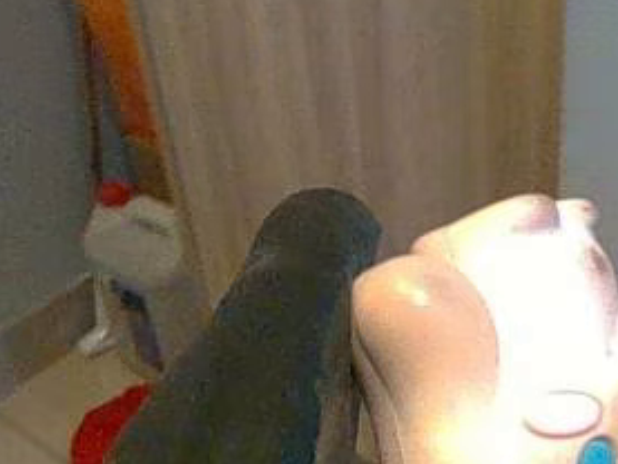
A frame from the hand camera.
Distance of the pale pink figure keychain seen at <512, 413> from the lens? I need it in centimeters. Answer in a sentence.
From the lens, the pale pink figure keychain seen at <512, 413> is about 7.4 cm away.

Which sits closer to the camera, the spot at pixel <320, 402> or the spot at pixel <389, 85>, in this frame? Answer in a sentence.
Of the spot at pixel <320, 402> and the spot at pixel <389, 85>, the camera is closer to the spot at pixel <320, 402>.

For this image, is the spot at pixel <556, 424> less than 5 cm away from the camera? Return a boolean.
False

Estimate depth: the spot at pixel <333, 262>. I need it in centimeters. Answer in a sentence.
The camera is separated from the spot at pixel <333, 262> by 8.4 cm.

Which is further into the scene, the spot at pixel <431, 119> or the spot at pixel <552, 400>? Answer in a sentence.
When the spot at pixel <431, 119> and the spot at pixel <552, 400> are compared by camera distance, the farther is the spot at pixel <431, 119>.

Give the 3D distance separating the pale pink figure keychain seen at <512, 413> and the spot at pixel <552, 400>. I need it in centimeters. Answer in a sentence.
The direct distance between the pale pink figure keychain seen at <512, 413> and the spot at pixel <552, 400> works out to 0.3 cm.

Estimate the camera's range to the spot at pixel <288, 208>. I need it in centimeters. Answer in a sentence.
From where the picture was taken, the spot at pixel <288, 208> is about 9.6 cm away.

